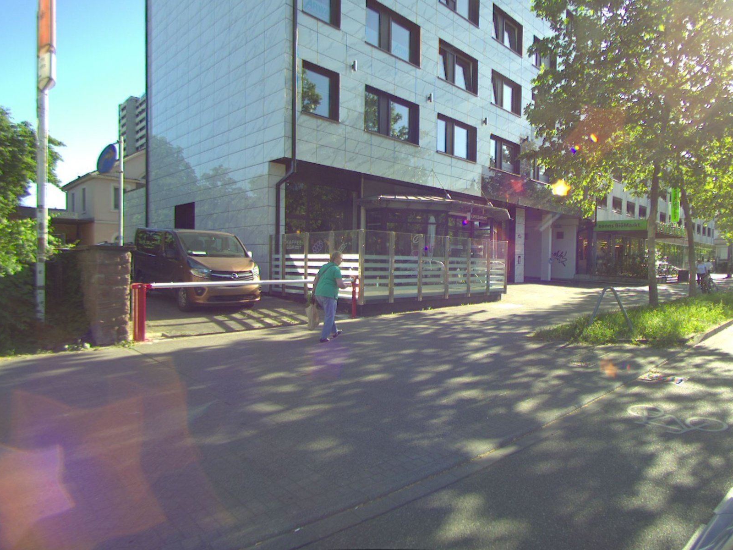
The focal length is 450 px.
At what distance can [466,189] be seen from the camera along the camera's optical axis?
20218mm

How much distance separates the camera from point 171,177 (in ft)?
66.5

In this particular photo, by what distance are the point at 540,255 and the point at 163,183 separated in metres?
25.9

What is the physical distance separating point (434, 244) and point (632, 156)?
289 inches

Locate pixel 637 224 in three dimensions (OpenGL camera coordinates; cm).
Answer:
(1787, 317, -2935)

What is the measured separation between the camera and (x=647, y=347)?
26.6ft

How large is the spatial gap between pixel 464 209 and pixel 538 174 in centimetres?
940

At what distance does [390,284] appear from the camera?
14824 millimetres

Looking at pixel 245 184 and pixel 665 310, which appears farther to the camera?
pixel 245 184

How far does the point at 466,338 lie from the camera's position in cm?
842

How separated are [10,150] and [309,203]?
75.9ft

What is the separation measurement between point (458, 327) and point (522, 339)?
151 cm

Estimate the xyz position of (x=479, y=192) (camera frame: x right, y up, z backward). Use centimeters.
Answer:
(528, 368, -2101)

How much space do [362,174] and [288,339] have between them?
35.4ft

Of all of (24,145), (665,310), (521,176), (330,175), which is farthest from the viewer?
(24,145)

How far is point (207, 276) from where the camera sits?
10742 mm

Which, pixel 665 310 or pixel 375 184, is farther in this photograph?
pixel 375 184

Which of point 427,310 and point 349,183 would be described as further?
point 349,183

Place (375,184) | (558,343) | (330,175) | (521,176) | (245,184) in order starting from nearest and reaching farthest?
(558,343), (245,184), (330,175), (375,184), (521,176)

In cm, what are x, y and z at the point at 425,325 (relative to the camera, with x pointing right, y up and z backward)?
(130, -106, -986)

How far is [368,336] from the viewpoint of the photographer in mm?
8455

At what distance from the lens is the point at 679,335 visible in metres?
8.71

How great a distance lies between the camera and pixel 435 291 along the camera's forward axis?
13.4 m
